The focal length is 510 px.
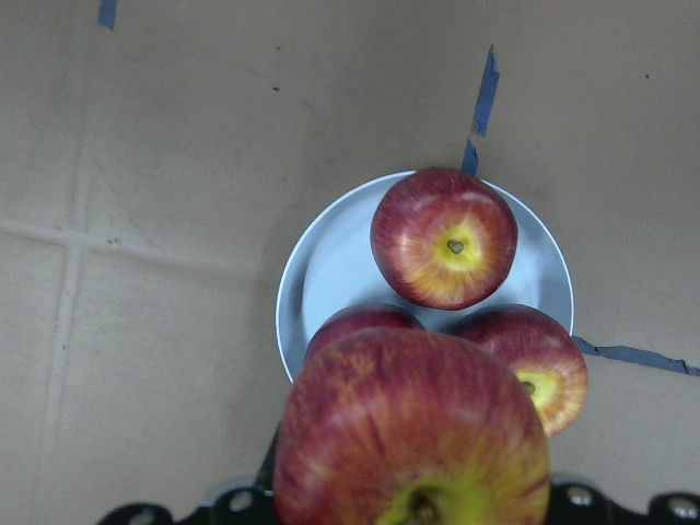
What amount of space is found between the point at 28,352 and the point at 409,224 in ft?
0.877

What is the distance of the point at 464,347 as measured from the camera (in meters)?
0.119

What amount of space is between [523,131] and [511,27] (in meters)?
0.063

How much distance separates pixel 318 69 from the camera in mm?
311

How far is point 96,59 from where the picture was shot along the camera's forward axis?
0.309 metres

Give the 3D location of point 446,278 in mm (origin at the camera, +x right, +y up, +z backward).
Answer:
(48, -7, -258)

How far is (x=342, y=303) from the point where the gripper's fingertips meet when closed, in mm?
171

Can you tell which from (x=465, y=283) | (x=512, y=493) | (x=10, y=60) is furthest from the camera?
(x=10, y=60)

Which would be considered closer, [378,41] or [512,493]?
[512,493]

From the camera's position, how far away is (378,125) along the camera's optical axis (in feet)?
1.037

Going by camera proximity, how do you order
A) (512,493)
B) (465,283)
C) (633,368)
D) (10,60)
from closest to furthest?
(512,493)
(465,283)
(10,60)
(633,368)

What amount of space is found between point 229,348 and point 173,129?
14.4cm

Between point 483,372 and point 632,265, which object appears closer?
point 483,372

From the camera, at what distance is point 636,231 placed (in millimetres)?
328

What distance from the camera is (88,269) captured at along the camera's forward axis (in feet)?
1.075

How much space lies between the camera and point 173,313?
33.3 centimetres

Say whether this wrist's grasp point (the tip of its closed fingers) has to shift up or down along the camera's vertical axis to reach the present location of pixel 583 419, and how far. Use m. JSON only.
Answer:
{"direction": "down", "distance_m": 0.049}

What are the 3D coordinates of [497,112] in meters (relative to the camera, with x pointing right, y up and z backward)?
(0.091, 0.095, -0.316)

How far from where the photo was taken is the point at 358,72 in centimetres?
31.1

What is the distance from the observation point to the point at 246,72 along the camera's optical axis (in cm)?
31.1

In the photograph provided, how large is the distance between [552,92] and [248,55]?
18.9 cm

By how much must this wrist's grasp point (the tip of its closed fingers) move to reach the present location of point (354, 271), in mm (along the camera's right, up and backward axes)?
(-10, 53, -163)

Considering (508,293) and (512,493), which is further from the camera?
(508,293)

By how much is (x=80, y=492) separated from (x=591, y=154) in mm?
410

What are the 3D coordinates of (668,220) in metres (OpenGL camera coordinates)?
(0.205, 0.028, -0.327)

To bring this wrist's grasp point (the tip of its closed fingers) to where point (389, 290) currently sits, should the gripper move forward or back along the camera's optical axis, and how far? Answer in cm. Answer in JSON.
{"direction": "forward", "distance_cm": 16.1}
